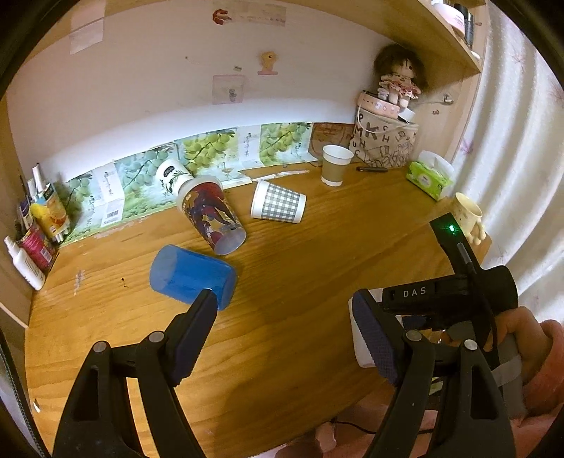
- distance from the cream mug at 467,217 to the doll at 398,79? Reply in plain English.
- 0.434 m or so.
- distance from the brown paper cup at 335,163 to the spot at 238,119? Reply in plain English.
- 0.247 m or so.
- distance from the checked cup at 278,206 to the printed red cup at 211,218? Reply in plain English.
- 0.112 m or so.
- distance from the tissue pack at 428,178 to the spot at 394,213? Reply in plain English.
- 0.209 m or so.
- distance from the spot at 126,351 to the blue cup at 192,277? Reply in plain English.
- 0.177 m or so.
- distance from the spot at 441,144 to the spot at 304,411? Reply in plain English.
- 0.751 m or so.
